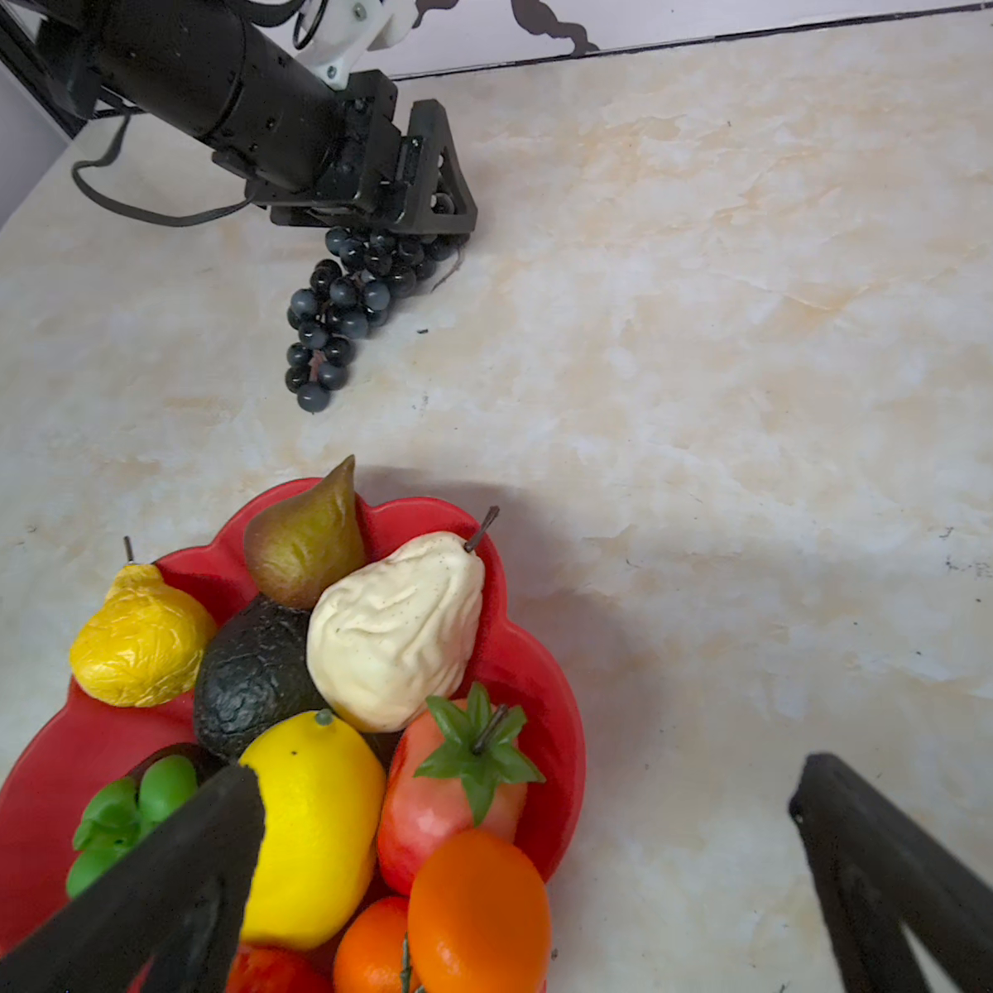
**Question:** If the small orange at [481, 901] is to end up where the lemon at [321, 774] is now, must it go right or left in the camera view?
**Answer:** left

**Question:** Seen from the wrist camera, if the arm fetches the lemon at [321, 774] and brings it back to the gripper's starting point, is the trip out a move to the left?
**Answer:** yes

